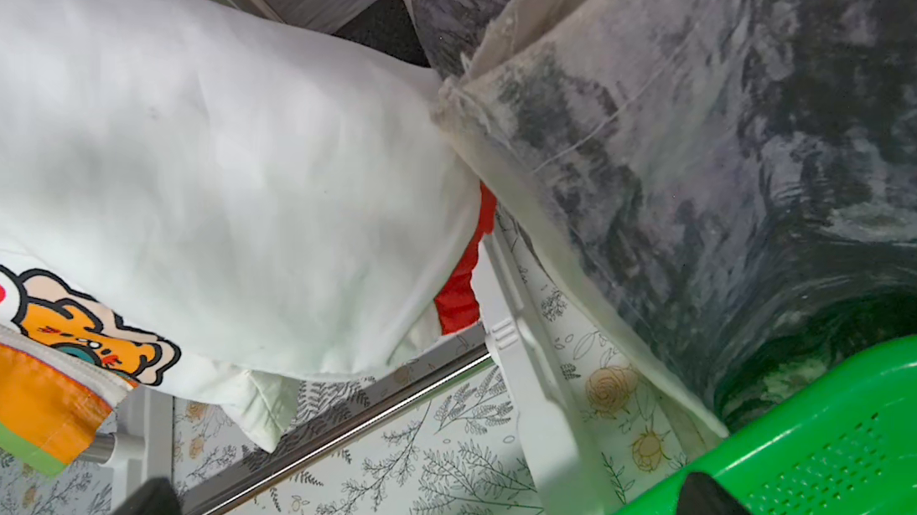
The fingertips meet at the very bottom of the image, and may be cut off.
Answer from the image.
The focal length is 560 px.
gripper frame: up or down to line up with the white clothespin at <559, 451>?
down

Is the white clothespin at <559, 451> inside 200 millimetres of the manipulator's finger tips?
no

